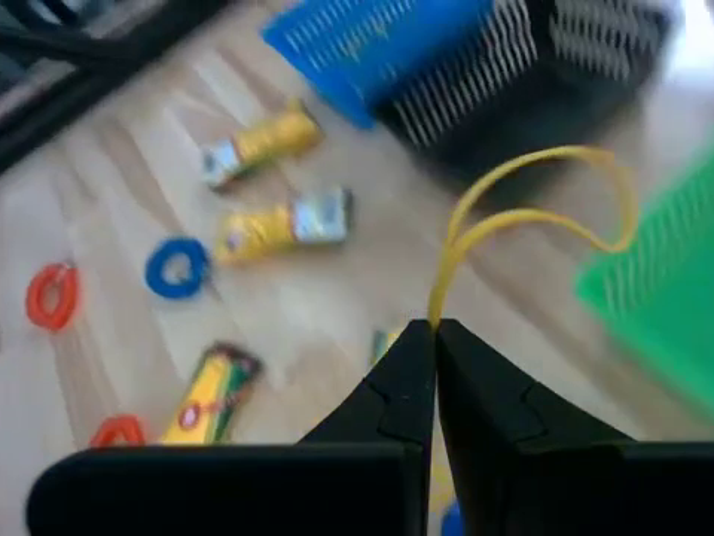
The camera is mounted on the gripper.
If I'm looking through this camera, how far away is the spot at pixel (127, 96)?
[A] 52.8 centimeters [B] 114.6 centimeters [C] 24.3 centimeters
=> [A]
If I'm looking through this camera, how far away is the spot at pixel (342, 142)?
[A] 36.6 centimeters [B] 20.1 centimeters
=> [A]
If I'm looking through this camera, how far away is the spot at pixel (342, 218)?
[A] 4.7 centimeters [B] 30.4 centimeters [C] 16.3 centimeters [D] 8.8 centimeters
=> [B]
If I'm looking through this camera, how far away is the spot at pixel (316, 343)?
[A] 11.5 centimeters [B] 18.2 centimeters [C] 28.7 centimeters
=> [C]
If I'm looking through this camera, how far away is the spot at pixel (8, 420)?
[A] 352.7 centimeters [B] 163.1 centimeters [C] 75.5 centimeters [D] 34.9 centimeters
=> [D]
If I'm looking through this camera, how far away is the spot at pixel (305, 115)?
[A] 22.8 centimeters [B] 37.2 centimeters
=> [B]
